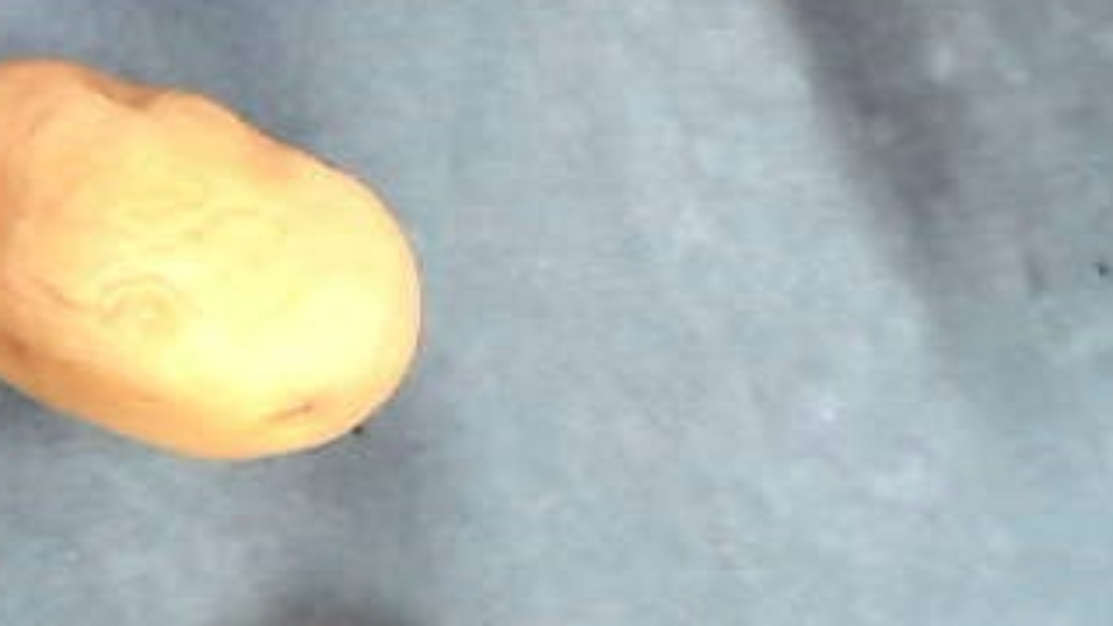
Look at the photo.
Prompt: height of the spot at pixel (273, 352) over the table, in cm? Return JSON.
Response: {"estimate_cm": 5.3}

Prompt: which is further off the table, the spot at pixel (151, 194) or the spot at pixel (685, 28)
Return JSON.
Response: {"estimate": "spot at pixel (151, 194)"}

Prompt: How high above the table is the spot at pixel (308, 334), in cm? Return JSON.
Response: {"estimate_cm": 5.4}

